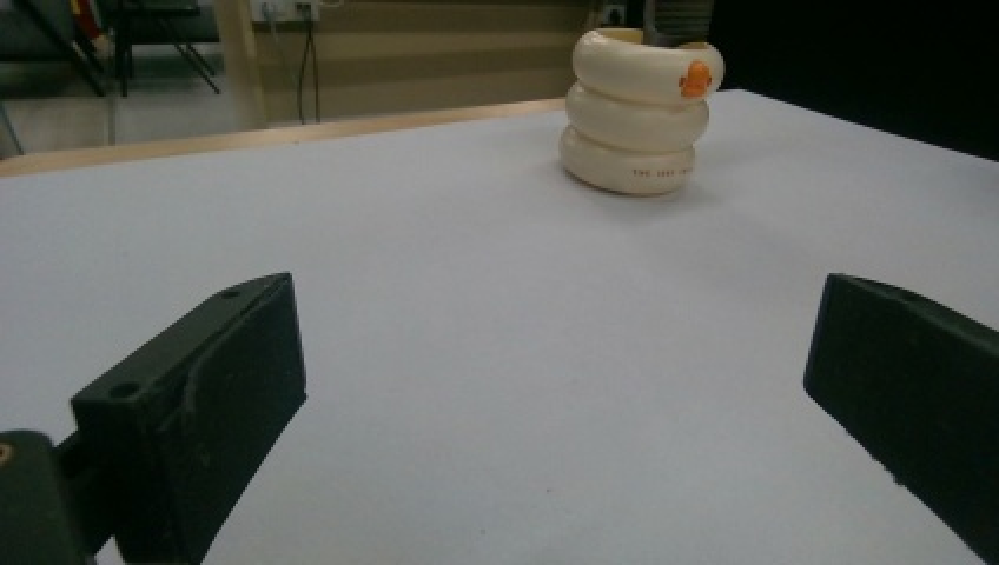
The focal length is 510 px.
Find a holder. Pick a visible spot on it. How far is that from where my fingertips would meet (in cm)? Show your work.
Where the fingertips would meet: pixel (545, 292), depth ≈ 11.2 cm
Holder: pixel (637, 111), depth ≈ 33.6 cm
Forward = object depth - fingertip depth = 33.6 - 11.2 = 22.4 cm
Right of the fingertips ≈ 8.1 cm
Down from the fingertips ≈ -11.5 cm
Distance = √(forward² + right² + down²) = √(22.4² + 8.1² + (-11.5)²) = 26.5 cm
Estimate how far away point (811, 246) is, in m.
0.330
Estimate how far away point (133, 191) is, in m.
0.313
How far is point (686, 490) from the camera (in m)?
0.172
